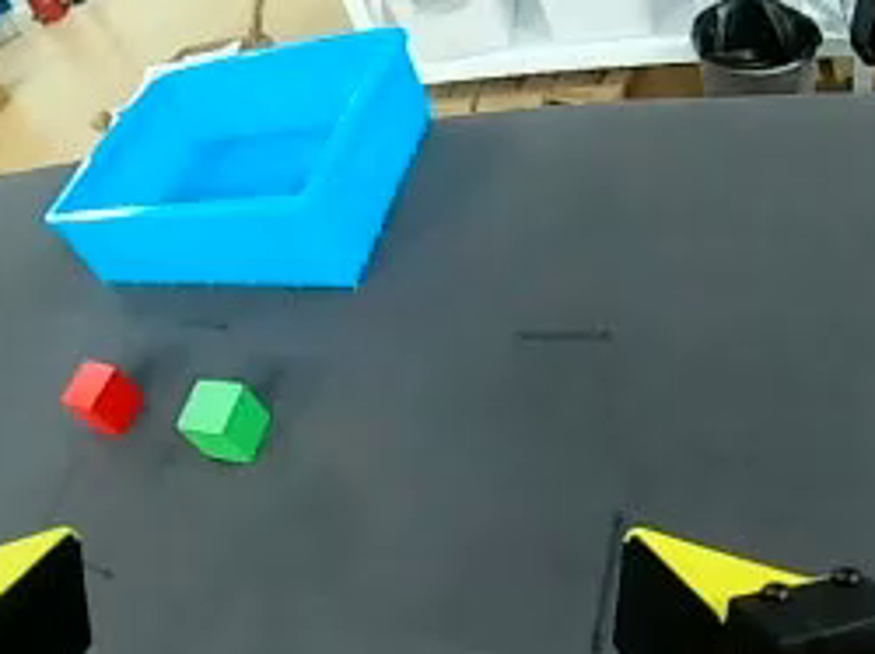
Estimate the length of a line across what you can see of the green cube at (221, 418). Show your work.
True span ≈ 4.2 cm
Opposite edges: (186, 403), (263, 436)
Span in pixels = √((263 − 186)² + (436 − 403)²) = 84 px
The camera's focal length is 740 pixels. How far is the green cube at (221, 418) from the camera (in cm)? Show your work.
Distance = focal length × true span / span in pixels = 740 × 4.2 / 84 = 37.0 cm
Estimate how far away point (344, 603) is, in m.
0.291
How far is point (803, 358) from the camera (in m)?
0.283
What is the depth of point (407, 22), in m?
1.623
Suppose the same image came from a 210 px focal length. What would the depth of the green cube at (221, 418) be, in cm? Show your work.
Distance = focal length × true span / span in pixels = 210 × 4.2 / 84 = 10.5 cm
